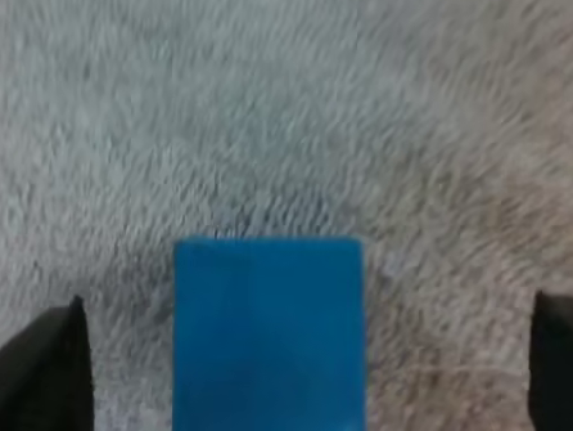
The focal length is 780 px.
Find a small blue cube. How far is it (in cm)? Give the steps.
Position in the image: (270, 320)
Edge pixels: (175, 334), (364, 334)
Size in pixels = 364 - 175 = 189 px
Actual size ~ 3.8 cm
Distance = focal length * actual size / size in pixels = 780 * 3.8 / 189 = 15.7 cm
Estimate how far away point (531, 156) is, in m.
0.199
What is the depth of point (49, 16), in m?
0.206
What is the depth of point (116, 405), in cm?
19.7
